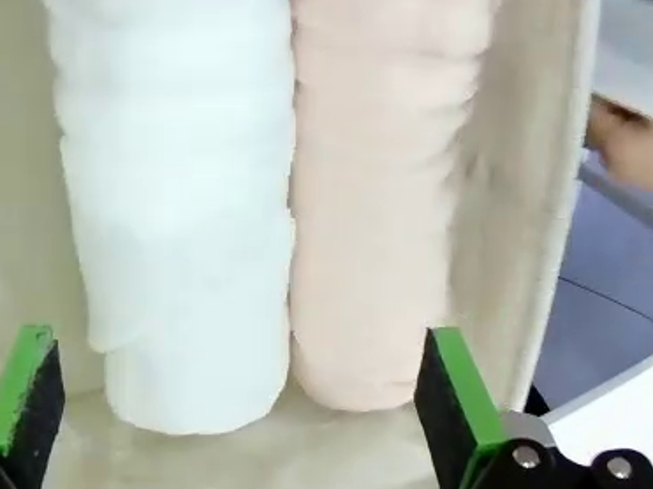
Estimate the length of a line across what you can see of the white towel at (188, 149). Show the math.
Actual size ≈ 7.2 cm
Opposite edges: (62, 153), (292, 146)
Apparent size = √((292 - 62)² + (153 - 146)²) = 230 px
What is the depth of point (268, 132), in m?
0.187
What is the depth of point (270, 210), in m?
0.202
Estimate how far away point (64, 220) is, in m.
0.261
